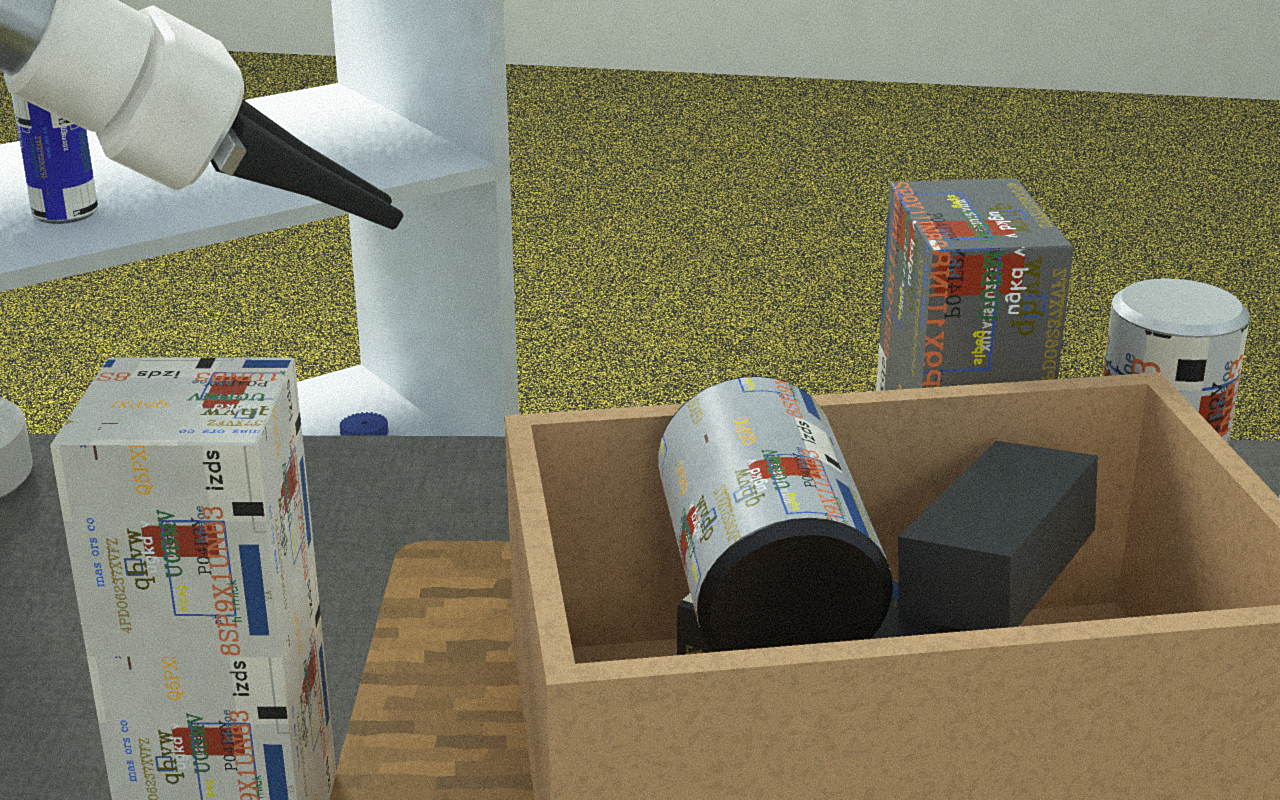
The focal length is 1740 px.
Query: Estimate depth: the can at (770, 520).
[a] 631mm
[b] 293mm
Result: [a]
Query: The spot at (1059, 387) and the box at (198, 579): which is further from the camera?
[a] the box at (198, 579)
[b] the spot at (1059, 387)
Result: [b]
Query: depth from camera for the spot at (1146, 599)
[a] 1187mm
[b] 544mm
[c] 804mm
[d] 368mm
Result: [c]
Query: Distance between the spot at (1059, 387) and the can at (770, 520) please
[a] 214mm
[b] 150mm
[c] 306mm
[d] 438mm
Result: [a]
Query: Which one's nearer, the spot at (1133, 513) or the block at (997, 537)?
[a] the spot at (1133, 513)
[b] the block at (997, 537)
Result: [b]
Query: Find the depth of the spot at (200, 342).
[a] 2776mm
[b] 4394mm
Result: [a]
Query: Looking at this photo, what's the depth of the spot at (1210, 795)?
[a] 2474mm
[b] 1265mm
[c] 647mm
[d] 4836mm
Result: [c]
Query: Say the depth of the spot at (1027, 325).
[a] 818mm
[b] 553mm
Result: [a]
